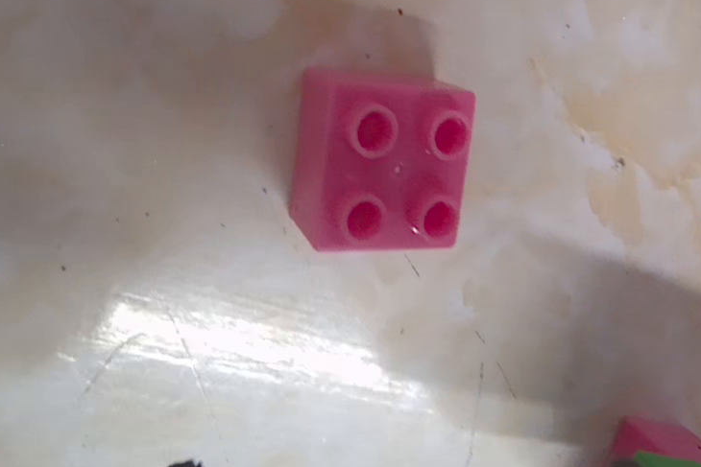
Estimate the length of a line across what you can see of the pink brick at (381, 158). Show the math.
Physical size ~ 3.1 cm
Edge pixels: (373, 250), (389, 76)
Size in the image = sqrt((389 - 373)**2 + (250 - 76)**2) = 175 px
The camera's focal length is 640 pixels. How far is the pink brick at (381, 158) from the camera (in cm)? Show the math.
Distance from the camera = focal length * physical size / size in the image = 640 * 3.1 / 175 = 11.3 cm
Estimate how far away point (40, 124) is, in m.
0.12
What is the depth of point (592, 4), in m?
0.16
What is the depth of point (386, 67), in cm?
14.1
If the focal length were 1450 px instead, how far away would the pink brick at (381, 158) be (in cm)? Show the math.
Distance from the camera = focal length * physical size / size in the image = 1450 * 3.1 / 175 = 25.7 cm
